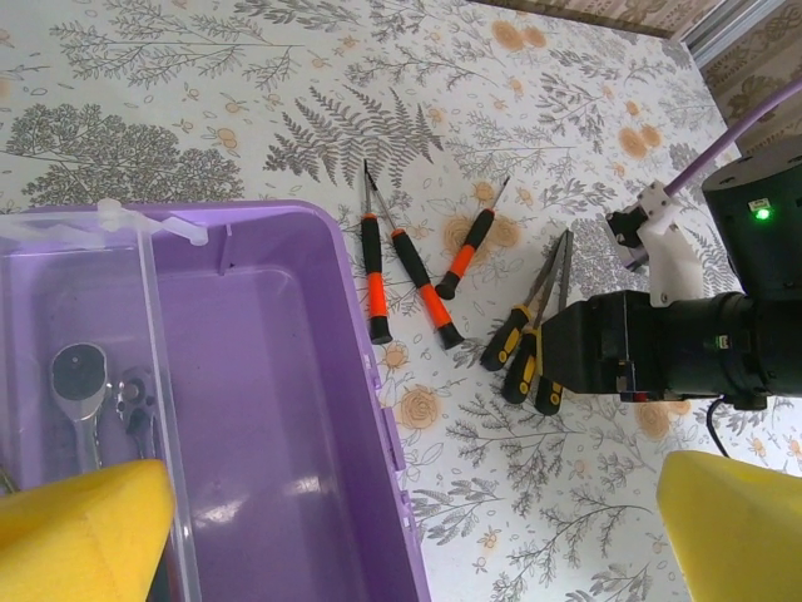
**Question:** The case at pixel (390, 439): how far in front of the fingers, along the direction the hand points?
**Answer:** 0.117 m

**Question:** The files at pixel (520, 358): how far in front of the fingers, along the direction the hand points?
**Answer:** 0.243 m

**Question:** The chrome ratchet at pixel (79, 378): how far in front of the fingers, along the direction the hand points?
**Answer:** 0.131 m

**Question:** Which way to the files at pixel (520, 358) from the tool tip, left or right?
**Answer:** Right

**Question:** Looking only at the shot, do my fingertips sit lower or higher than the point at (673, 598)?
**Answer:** Higher

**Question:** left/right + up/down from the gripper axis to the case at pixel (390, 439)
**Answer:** Left by 0.010 m, then down by 0.093 m

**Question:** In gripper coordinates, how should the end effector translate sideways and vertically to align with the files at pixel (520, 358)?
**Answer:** Right by 0.084 m, then down by 0.127 m

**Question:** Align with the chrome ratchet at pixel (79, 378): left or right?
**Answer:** Left

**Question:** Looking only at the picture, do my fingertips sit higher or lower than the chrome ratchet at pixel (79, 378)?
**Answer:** Lower

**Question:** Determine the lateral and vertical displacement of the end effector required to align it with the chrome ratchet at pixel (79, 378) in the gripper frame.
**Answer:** Left by 0.166 m, then down by 0.068 m

